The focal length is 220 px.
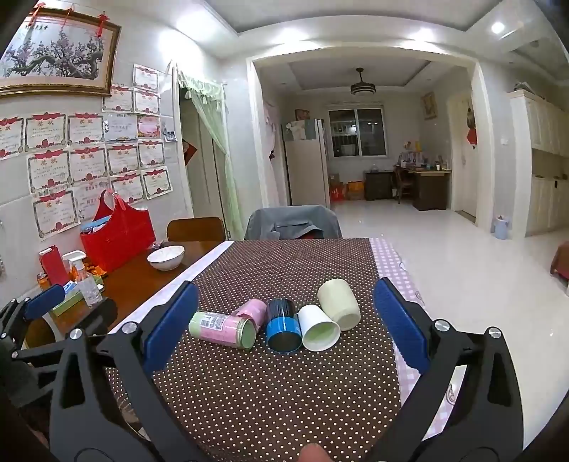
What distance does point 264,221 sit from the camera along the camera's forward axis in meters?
1.230

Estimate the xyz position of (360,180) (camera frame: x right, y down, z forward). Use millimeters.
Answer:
(1766, -944, 4923)

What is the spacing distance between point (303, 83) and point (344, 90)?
100.3cm

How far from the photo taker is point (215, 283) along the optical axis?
66.3 centimetres

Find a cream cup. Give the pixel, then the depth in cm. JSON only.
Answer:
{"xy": [338, 299], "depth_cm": 42.3}

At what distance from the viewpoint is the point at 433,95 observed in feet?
10.198

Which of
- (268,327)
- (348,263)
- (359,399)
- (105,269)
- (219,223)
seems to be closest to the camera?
(359,399)

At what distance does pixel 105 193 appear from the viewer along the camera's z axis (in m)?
0.930

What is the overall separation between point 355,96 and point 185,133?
3972mm

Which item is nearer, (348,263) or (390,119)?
(348,263)

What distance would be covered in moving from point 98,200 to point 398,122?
549.4cm

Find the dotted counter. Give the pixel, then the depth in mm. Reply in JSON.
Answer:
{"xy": [270, 391], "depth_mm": 286}

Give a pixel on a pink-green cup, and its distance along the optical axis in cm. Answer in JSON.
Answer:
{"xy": [222, 329], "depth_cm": 37.2}

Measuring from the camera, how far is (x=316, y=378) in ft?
0.998

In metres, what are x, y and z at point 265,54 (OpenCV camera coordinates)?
(-0.248, -2.064, 2.158)

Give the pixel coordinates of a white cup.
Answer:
(318, 329)

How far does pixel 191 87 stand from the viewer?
1.665 m

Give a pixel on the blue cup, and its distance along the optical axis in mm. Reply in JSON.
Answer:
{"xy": [283, 329], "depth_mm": 363}

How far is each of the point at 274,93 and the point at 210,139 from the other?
1.885m

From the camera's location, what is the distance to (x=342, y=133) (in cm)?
475.5

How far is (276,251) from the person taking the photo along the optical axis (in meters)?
0.857
